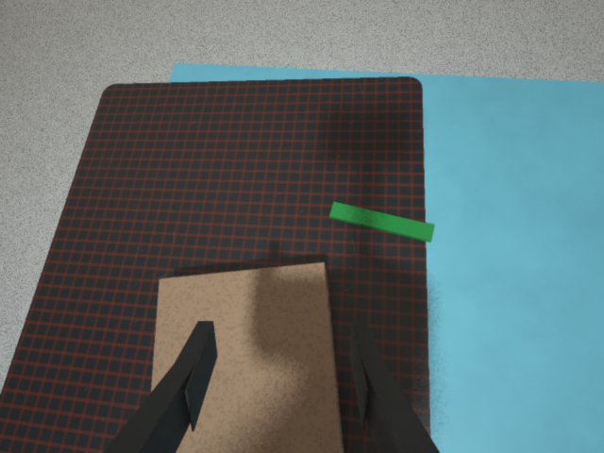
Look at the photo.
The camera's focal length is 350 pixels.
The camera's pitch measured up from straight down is 21°.
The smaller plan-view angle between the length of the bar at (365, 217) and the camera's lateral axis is 18°.
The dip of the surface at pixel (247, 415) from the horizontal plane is 0°.
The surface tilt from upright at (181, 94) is 90°.
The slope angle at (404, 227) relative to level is 1°.
